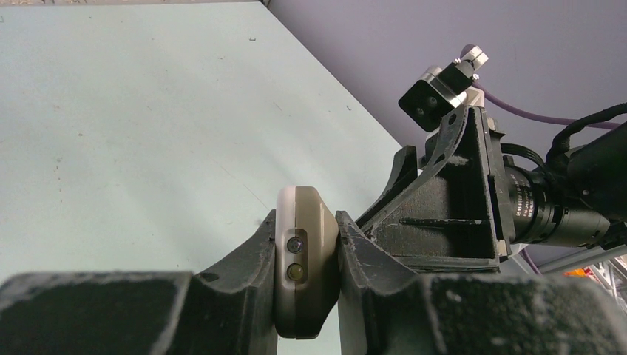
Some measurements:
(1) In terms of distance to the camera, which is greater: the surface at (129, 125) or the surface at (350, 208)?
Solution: the surface at (350, 208)
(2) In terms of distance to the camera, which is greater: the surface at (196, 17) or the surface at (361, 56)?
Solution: the surface at (361, 56)
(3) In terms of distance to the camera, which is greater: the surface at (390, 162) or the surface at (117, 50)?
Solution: the surface at (390, 162)
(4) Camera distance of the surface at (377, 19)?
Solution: 0.755 m
